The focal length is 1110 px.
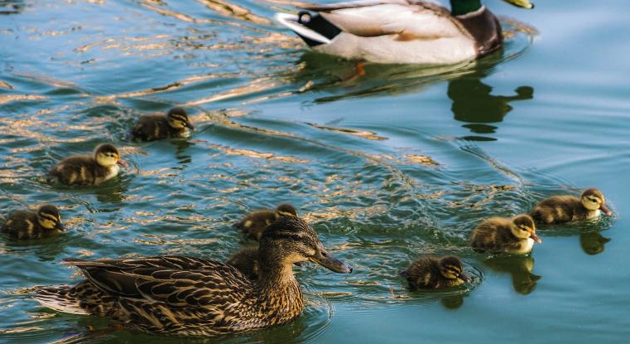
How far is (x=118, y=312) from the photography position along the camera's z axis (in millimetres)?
5083

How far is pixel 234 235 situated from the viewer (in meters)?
6.19

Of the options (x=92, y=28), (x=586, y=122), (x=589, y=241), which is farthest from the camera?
(x=92, y=28)

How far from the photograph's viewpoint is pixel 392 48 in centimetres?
955

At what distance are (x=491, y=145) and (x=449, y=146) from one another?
28 centimetres

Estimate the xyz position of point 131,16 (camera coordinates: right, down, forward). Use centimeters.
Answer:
(-172, -145, 1038)

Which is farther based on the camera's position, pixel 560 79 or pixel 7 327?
pixel 560 79

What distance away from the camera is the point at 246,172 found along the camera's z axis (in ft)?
23.1

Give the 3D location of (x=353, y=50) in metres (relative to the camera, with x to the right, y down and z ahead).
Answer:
(0.33, -1.06, 9.69)

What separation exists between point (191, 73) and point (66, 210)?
2689 millimetres

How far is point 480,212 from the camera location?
6.44 metres

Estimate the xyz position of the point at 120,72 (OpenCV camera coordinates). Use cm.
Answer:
(-156, -80, 894)

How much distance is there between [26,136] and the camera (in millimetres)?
7555

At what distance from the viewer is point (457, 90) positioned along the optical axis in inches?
349

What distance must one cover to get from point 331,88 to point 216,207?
102 inches

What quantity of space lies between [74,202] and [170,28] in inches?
146

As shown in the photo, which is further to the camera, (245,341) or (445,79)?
(445,79)

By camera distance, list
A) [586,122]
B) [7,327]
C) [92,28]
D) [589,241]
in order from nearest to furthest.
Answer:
1. [7,327]
2. [589,241]
3. [586,122]
4. [92,28]

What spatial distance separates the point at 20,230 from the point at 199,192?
115 cm

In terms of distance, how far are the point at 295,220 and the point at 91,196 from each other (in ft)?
6.98

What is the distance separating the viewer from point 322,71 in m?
9.30

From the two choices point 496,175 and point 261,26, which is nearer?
point 496,175

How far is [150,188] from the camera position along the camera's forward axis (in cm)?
686
